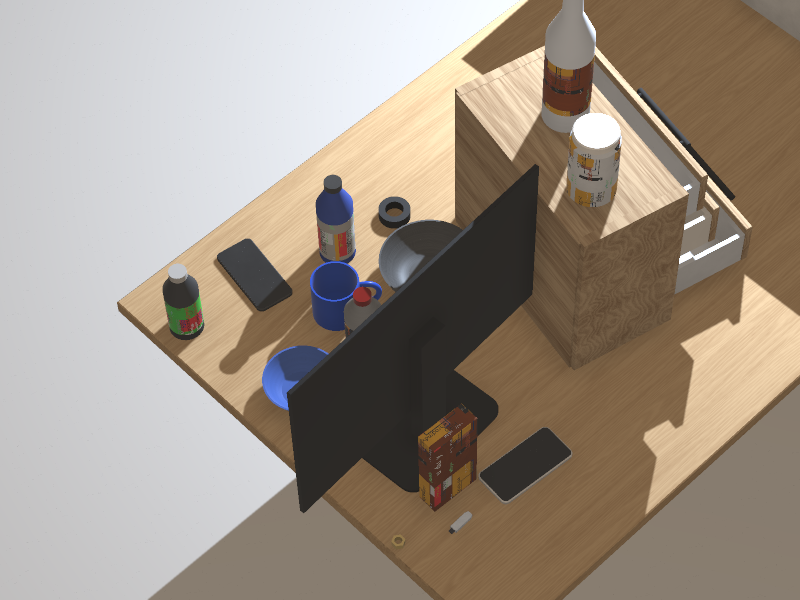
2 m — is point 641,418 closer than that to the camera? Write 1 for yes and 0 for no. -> 0
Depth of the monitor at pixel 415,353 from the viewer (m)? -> 3.31
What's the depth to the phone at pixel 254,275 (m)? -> 3.70
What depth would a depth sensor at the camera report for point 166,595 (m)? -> 4.37
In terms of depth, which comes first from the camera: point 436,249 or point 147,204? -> point 436,249
